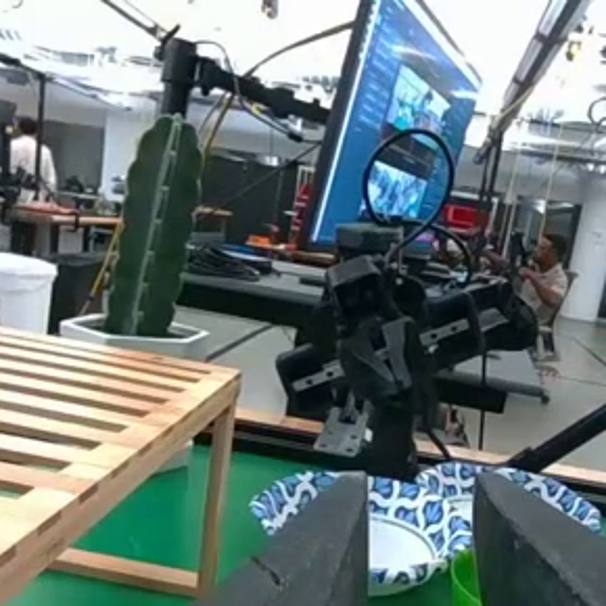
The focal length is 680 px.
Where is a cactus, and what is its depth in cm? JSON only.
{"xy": [157, 201], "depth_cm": 65.5}
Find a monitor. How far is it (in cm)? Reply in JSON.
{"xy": [408, 86], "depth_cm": 117.6}
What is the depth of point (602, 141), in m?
4.792
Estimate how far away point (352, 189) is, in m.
1.099
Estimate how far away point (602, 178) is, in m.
4.865
